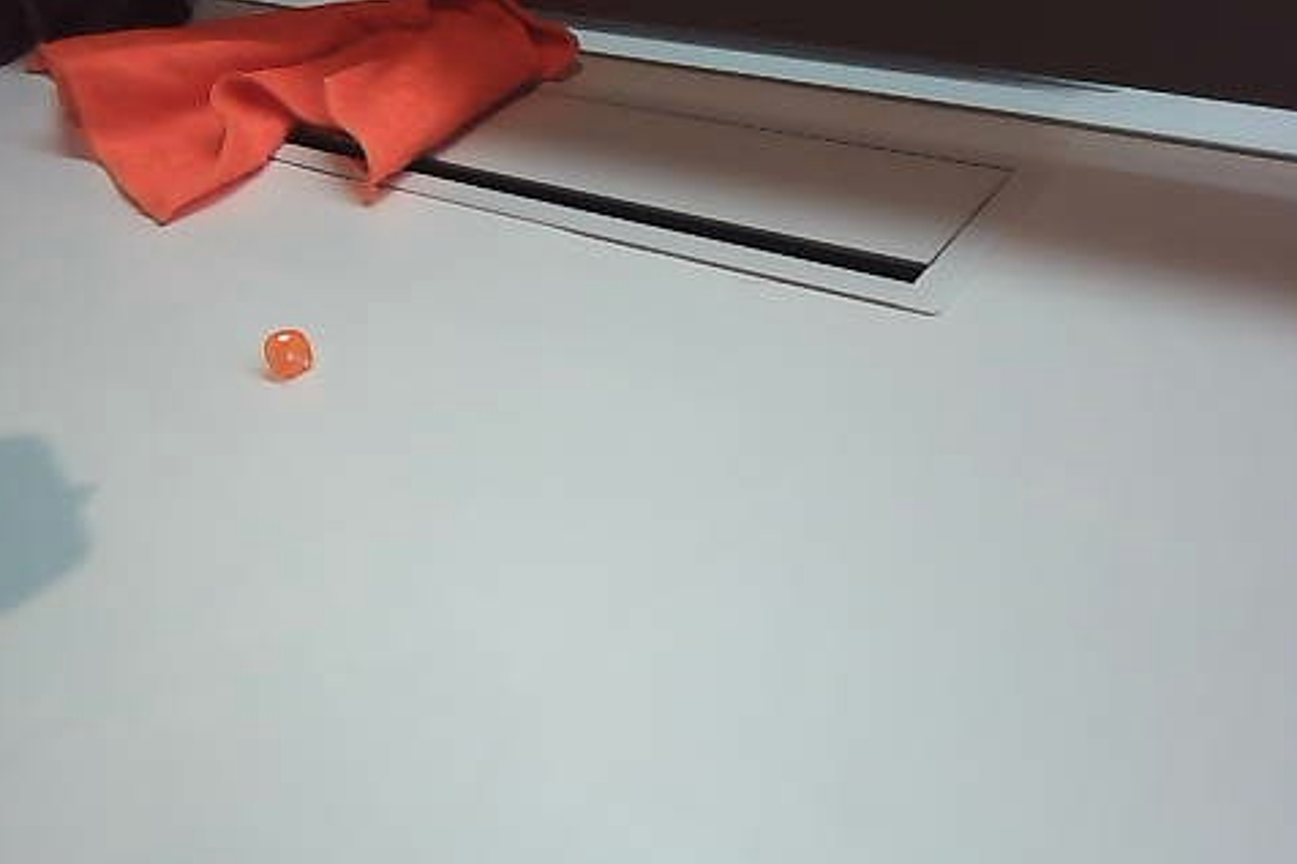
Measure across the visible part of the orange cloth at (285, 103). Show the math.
Real size: about 22.4 cm
Opposite edges: (83, 135), (573, 58)
Size in pixels = sqrt((573 - 83)^2 + (135 - 58)^2) = 496 px
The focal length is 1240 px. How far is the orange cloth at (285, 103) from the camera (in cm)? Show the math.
Distance from the camera = focal length * real size / size in pixels = 1240 * 22.4 / 496 = 56.0 cm
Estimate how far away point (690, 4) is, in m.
0.546
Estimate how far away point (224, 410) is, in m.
0.400
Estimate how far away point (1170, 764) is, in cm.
26.0
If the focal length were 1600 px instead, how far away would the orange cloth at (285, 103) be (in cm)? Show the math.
Distance from the camera = focal length * real size / size in pixels = 1600 * 22.4 / 496 = 72.3 cm
